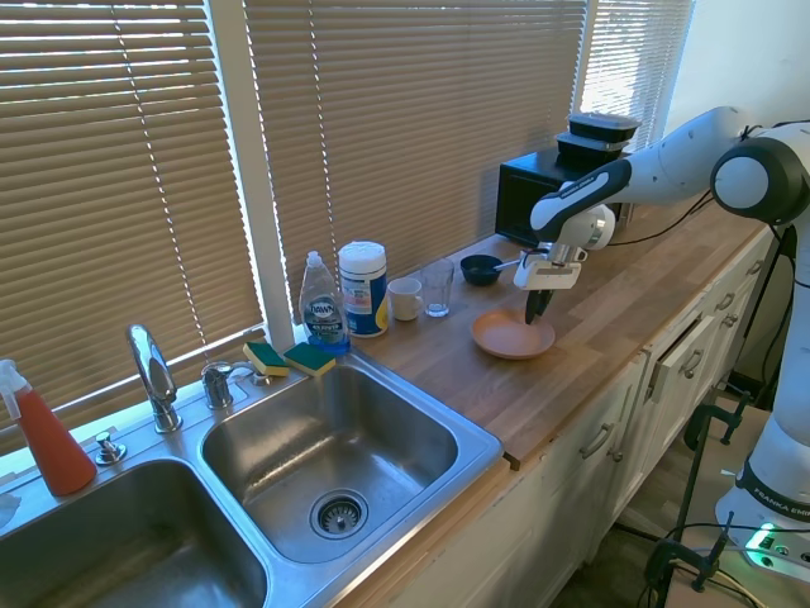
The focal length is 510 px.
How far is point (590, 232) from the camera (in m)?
1.026
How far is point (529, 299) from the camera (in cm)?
121.4
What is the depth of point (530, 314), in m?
1.222
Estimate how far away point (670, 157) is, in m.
0.802
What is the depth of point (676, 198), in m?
0.847
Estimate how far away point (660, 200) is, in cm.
86.4
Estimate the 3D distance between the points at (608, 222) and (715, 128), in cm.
30.8
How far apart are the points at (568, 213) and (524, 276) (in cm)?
20.9
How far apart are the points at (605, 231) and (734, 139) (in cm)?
32.1
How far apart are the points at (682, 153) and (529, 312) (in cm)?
52.3
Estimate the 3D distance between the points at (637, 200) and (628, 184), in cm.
3.9
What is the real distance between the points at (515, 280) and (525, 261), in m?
0.050
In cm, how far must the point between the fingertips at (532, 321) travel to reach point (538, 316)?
2.0
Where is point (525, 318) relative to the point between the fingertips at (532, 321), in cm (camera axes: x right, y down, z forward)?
-1.8, -0.6, -0.9
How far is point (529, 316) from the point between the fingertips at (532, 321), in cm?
2.8
